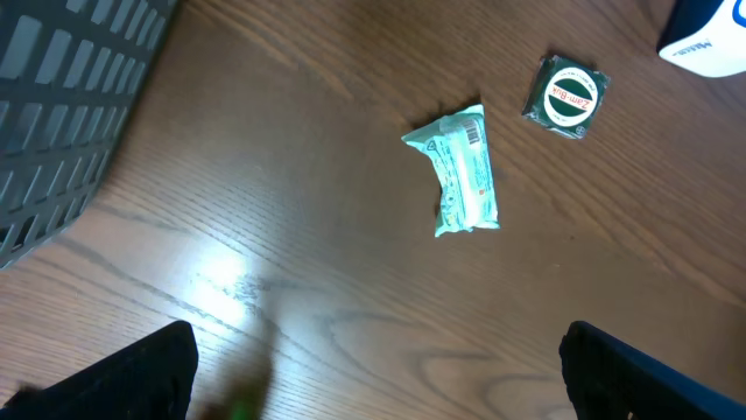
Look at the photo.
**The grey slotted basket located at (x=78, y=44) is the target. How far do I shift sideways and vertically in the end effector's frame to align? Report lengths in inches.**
left: 6.2 in, then up: 2.5 in

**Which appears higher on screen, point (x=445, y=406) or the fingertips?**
the fingertips

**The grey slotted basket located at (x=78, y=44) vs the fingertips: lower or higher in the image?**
higher

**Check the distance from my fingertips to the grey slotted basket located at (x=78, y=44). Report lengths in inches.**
8.9 in

